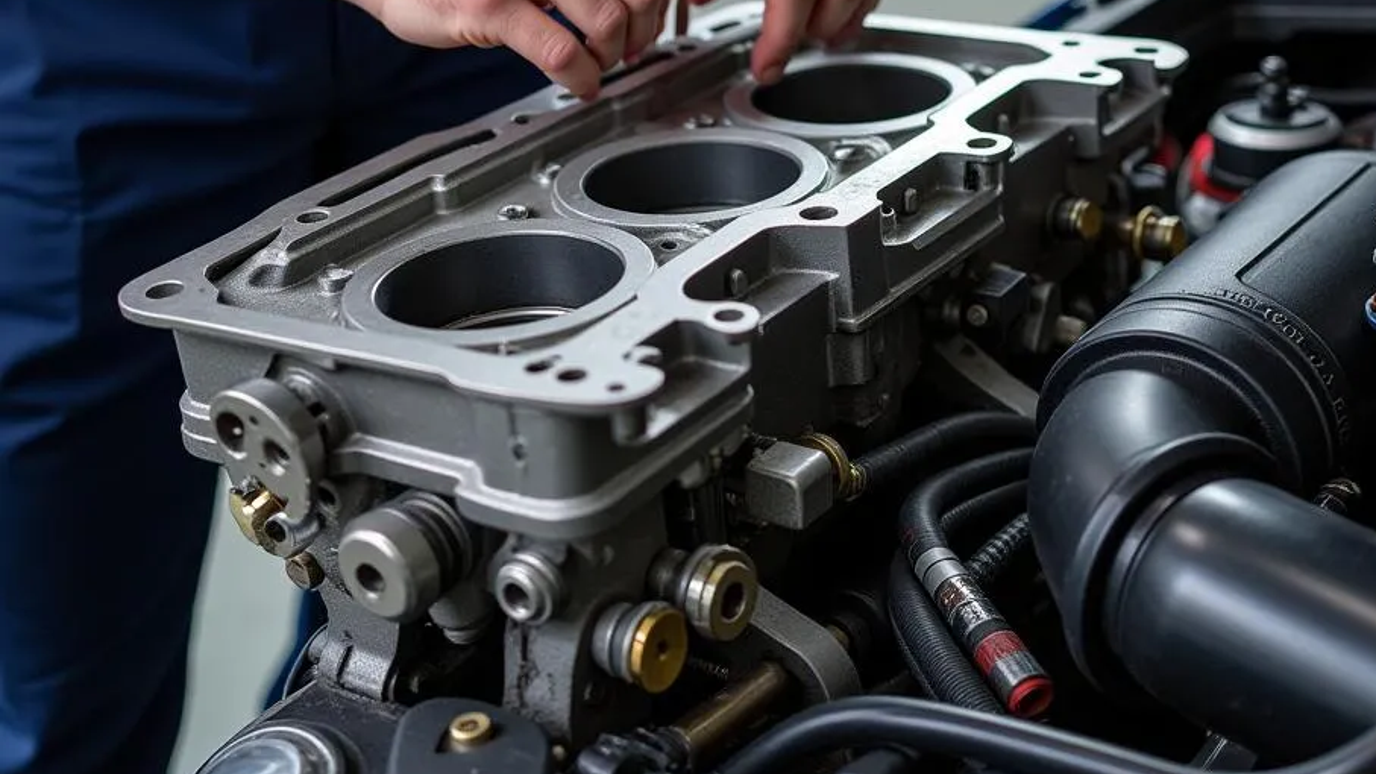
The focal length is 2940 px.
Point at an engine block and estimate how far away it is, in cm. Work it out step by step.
Pixel: (627, 334)
Edges: (246, 521), (1178, 55)
Size in pixels = sqrt((1178 - 246)^2 + (521 - 55)^2) = 1042 px
Physical size ≈ 40.1 cm
Distance = focal length * physical size / size in pixels = 2940 * 40.1 / 1042 = 113.1 cm
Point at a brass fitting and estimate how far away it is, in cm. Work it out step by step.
Pixel: (709, 588)
Edges: (654, 560), (754, 612)
Size in pixels = sqrt((754 - 654)^2 + (612 - 560)^2) = 113 px
Physical size ≈ 4.0 cm
Distance = focal length * physical size / size in pixels = 2940 * 4.0 / 113 = 104.1 cm
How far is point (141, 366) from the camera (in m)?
1.469
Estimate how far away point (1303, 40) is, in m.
1.578
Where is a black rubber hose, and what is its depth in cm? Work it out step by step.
Pixel: (964, 589)
Edges: (942, 474), (1014, 714)
Size in pixels = sqrt((1014 - 942)^2 + (714 - 474)^2) = 251 px
Physical size ≈ 9.4 cm
Distance = focal length * physical size / size in pixels = 2940 * 9.4 / 251 = 110.1 cm
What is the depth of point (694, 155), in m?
1.279
